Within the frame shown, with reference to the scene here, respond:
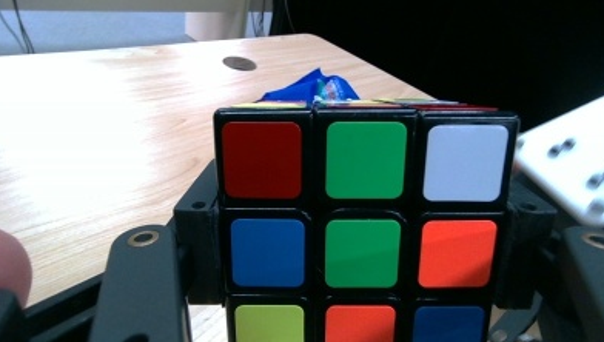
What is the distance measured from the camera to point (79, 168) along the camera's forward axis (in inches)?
10.34

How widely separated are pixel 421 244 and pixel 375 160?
2.1cm

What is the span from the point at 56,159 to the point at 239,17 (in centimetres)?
182.8

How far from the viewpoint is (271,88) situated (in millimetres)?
447

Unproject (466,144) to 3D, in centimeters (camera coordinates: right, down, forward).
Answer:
(3.4, -0.6, 6.8)

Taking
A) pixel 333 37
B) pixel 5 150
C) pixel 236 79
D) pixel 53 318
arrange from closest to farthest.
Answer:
pixel 53 318
pixel 5 150
pixel 236 79
pixel 333 37

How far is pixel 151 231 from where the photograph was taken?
74mm

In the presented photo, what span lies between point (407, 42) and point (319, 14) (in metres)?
0.445

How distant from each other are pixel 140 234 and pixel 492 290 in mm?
79

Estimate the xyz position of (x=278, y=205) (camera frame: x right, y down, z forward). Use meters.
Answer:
(-0.005, 0.008, 0.074)

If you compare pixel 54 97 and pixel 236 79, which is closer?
pixel 54 97

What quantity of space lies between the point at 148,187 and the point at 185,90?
16.9 centimetres

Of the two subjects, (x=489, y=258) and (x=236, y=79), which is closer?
(x=489, y=258)

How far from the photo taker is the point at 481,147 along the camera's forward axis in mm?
68

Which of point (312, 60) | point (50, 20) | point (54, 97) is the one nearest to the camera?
point (54, 97)

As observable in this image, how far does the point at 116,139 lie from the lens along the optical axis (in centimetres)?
29.9

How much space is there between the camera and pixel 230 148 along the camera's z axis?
7.2 cm

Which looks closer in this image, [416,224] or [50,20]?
[416,224]

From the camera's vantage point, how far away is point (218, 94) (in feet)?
1.316

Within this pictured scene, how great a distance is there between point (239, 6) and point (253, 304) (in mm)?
2002

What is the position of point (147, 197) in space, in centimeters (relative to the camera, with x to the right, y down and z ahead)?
(-11.7, 2.0, 25.5)

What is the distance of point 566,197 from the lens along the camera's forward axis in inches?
5.89

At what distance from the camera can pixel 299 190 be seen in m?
0.073
